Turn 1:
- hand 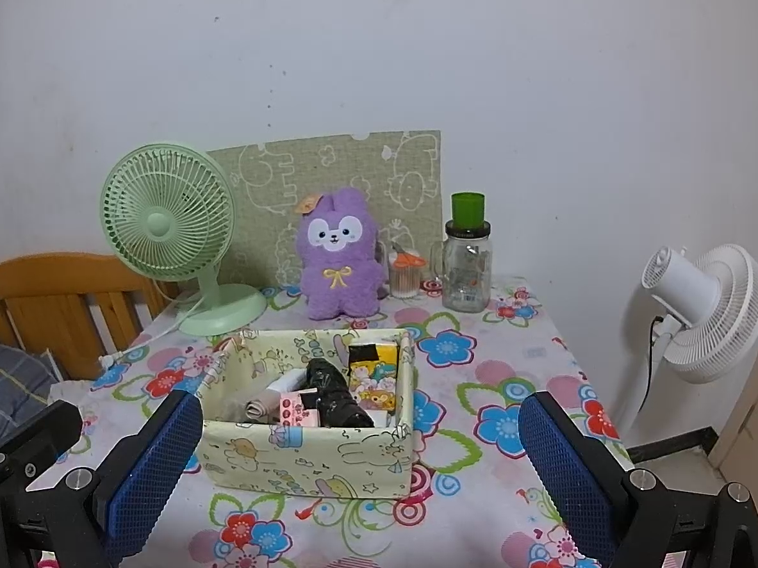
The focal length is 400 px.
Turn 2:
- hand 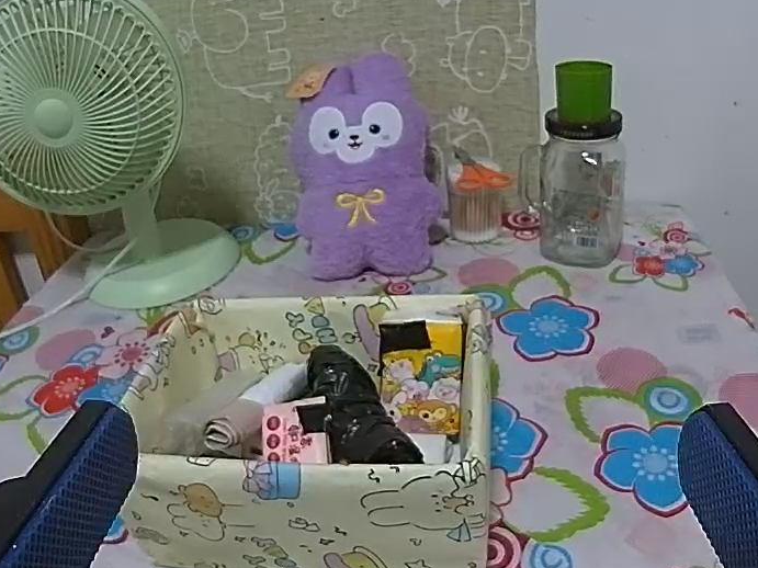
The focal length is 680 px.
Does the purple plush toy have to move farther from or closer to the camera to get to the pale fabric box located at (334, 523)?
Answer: Closer.
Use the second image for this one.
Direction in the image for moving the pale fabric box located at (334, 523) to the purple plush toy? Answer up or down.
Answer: Up.
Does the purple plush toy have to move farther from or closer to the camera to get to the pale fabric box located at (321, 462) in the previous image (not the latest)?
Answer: Closer.
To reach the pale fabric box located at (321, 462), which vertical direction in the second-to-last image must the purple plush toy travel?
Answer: Down.
